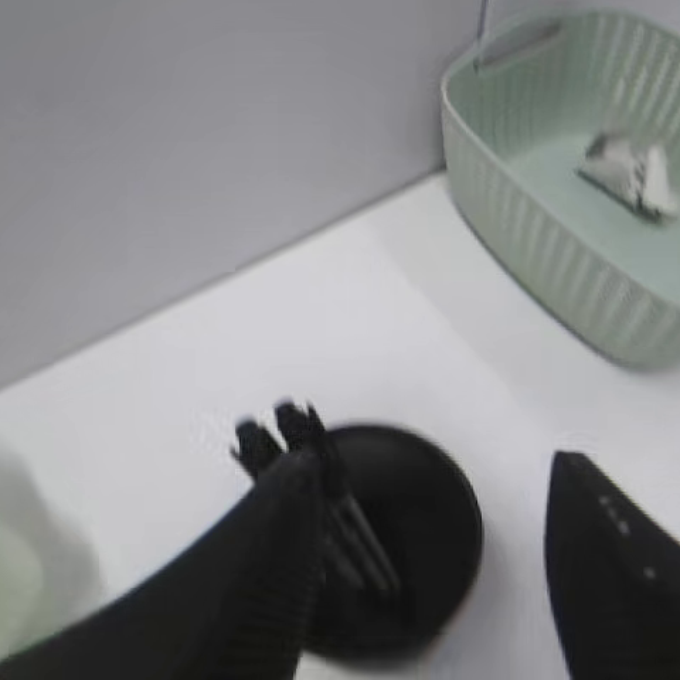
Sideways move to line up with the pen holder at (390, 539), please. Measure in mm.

Left: 13 mm.

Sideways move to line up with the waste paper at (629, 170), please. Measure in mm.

Right: 128 mm.

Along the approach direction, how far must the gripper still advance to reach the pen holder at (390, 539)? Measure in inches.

4.0 in.

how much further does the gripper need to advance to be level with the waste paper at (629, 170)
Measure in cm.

34.1 cm.

